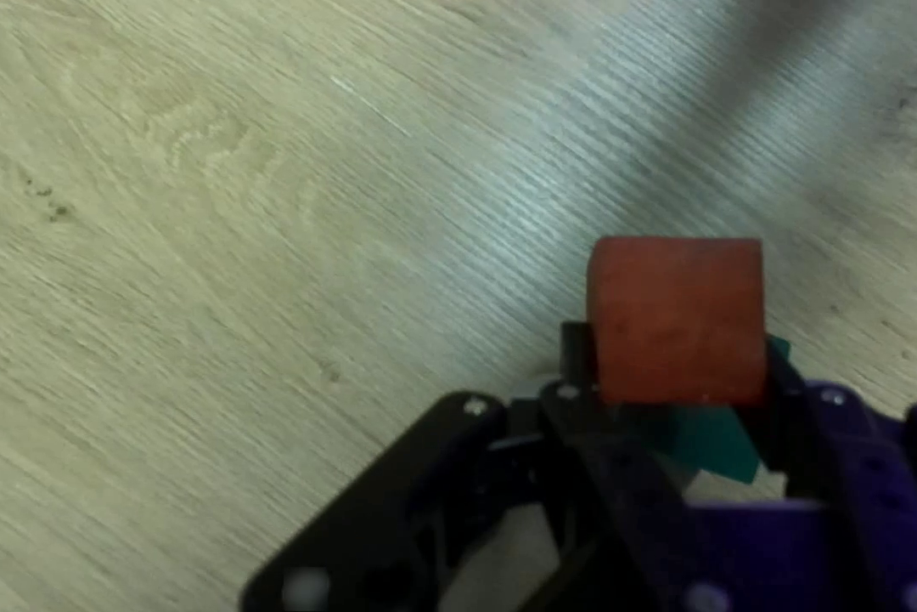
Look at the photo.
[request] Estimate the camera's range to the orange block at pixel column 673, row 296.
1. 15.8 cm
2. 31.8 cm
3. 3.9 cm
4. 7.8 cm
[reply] 1.
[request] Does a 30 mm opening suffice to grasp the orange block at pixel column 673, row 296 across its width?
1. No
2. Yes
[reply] 1.
